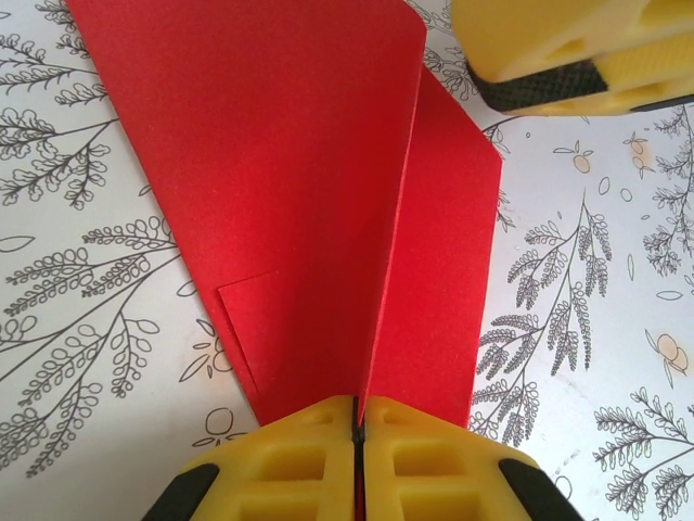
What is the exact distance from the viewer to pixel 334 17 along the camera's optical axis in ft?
0.478

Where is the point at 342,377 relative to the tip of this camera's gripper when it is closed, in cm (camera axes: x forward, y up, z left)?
(0.6, 0.7, 0.4)

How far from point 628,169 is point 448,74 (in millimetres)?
87

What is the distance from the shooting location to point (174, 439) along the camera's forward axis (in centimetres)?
8.6

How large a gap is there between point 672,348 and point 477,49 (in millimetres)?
134

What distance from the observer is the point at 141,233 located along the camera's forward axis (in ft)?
0.324

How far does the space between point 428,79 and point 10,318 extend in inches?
5.51

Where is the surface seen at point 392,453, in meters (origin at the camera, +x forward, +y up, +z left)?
(0.068, -0.031, -0.007)

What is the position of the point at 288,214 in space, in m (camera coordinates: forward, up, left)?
(0.112, 0.012, 0.016)

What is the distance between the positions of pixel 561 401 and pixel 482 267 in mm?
44

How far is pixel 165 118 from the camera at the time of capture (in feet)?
0.361

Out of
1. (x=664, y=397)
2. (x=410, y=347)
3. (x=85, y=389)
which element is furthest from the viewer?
(x=664, y=397)

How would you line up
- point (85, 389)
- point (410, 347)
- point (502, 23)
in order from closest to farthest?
point (502, 23) → point (85, 389) → point (410, 347)

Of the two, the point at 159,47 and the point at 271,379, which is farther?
the point at 159,47

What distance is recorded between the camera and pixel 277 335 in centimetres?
9.9

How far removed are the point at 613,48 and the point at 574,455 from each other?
103mm

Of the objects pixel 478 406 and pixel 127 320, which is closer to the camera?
pixel 127 320

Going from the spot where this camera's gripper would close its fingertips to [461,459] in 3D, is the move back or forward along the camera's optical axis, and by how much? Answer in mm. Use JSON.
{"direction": "back", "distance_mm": 29}

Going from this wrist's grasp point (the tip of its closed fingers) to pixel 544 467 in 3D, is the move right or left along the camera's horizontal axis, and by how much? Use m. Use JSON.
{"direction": "right", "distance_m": 0.050}

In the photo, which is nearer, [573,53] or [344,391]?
[573,53]

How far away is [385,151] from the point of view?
0.425 feet

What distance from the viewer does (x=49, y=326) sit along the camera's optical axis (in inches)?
3.38

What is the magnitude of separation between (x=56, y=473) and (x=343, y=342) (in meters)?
0.062

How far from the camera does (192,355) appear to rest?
0.305 ft

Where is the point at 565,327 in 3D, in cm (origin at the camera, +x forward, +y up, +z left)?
(13.2, -2.1, -6.7)

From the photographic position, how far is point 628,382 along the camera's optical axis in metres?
0.132

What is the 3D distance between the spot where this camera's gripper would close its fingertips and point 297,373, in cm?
1.7
